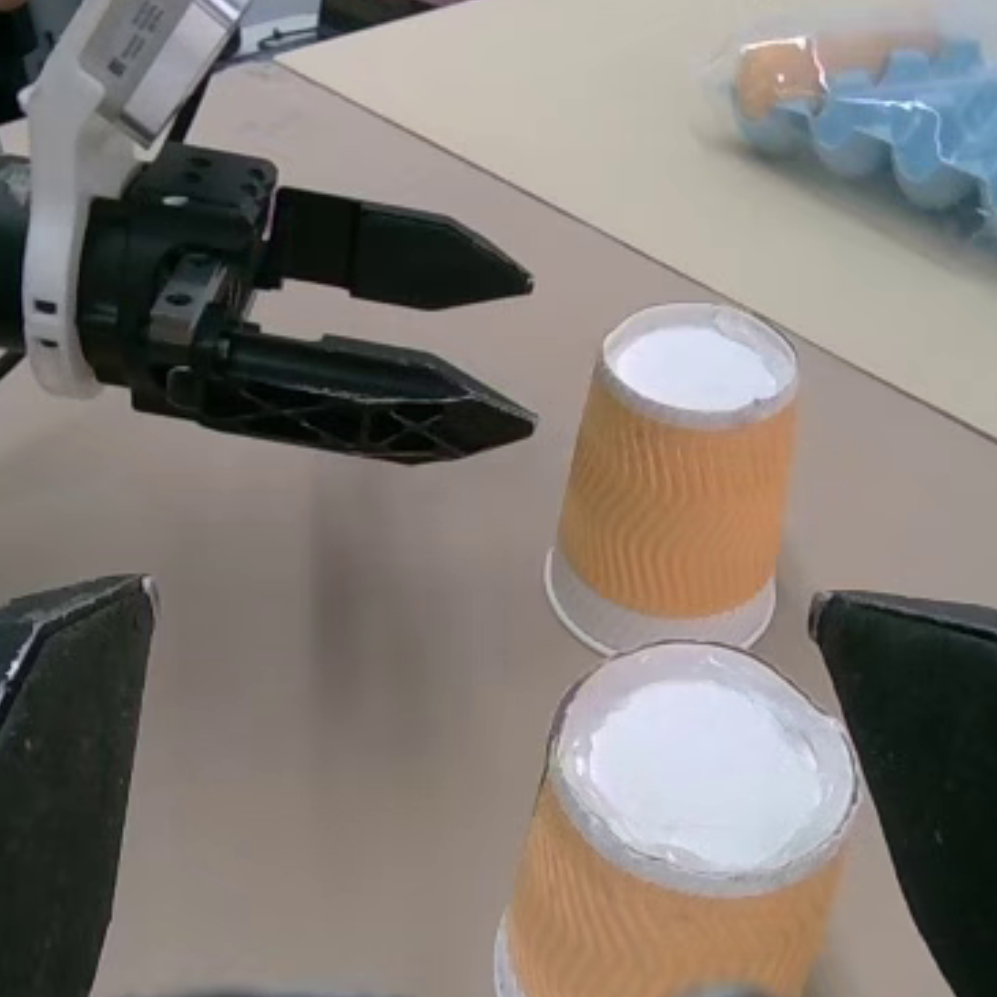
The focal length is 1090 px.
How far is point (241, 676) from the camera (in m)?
0.302
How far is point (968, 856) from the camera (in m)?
0.078
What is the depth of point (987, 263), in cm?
46.3
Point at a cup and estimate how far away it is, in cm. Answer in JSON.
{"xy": [695, 801], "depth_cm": 18.3}
